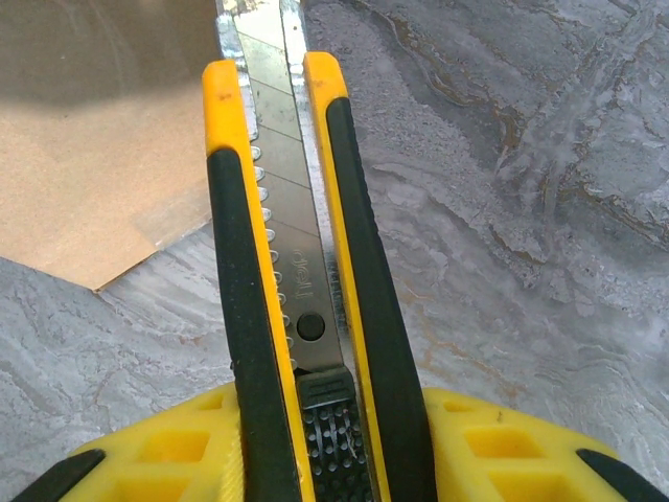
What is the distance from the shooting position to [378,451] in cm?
7.0

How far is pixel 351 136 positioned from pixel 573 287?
0.22 meters

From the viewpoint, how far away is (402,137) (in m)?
0.26

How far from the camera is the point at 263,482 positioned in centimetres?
6.7

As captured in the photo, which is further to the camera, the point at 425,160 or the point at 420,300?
the point at 425,160

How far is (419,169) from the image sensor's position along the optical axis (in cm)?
25.7

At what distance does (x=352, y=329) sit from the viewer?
0.07m

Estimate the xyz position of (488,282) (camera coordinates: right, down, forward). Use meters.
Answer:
(0.091, 0.019, 0.243)

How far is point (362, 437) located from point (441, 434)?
0.052 ft

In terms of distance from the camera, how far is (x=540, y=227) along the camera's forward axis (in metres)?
0.25

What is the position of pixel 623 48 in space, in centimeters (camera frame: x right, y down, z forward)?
(20.7, -14.6, 29.1)

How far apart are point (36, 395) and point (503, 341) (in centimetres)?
25.5

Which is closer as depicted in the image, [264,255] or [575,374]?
[264,255]

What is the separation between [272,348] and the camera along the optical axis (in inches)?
2.81

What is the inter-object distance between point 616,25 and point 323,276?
342mm

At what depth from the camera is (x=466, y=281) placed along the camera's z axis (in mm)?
242

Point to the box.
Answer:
[95, 157]

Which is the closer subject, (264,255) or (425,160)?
(264,255)
